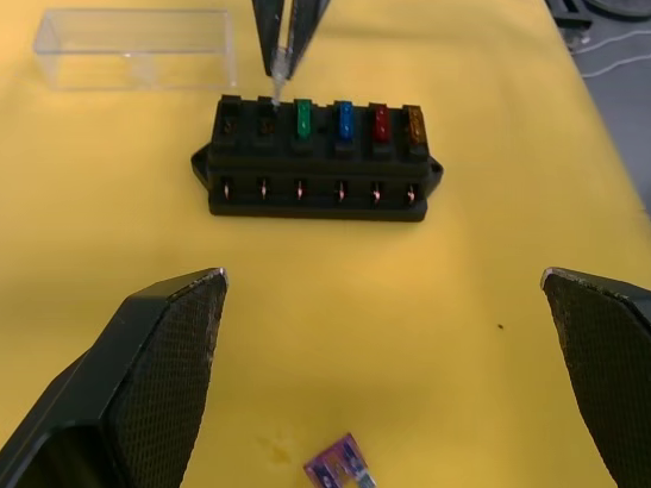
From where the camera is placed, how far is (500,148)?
0.23 metres

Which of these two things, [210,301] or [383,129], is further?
[383,129]

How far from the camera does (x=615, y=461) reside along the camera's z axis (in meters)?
0.07

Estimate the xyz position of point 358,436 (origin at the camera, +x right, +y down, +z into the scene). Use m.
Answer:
(0.011, 0.061, 0.149)

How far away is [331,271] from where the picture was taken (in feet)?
0.61

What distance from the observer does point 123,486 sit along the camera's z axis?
60mm

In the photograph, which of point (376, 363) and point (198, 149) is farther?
point (198, 149)

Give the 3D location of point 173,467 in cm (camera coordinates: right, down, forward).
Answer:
(-2.3, 3.4, 7.2)

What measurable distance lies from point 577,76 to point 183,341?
0.28 m

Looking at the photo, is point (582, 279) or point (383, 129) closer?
point (582, 279)

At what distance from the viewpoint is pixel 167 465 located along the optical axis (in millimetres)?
69

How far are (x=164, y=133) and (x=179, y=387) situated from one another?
0.17 meters

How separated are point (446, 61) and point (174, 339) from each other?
24.7 centimetres

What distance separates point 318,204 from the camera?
192 millimetres

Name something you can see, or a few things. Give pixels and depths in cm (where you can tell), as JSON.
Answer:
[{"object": "clear cover", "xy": [133, 48]}, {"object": "purple fuse", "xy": [342, 474], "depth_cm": 14.2}]

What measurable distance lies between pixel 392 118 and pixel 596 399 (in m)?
0.14

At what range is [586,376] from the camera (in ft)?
0.27

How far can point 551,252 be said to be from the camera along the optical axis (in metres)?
0.20
